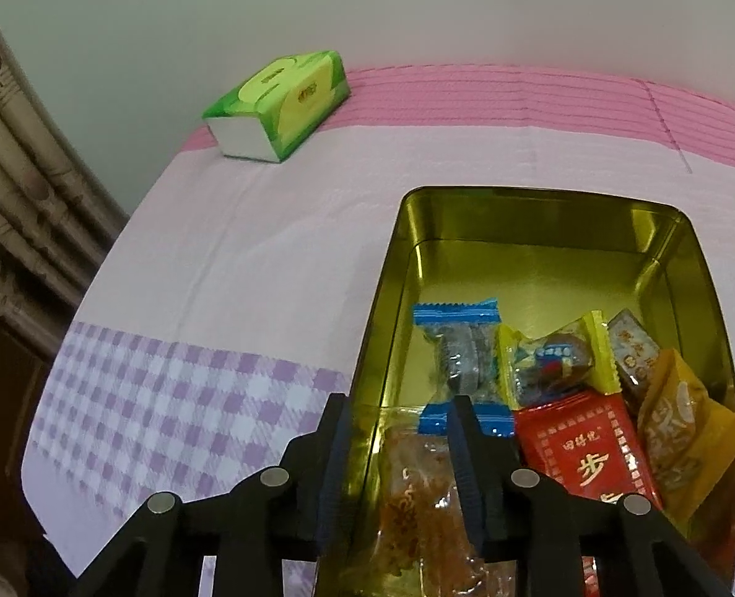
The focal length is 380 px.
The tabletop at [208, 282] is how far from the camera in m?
0.277
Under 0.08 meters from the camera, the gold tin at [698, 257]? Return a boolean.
False
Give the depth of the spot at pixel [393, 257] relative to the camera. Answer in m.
0.193
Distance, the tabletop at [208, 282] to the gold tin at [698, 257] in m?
0.327
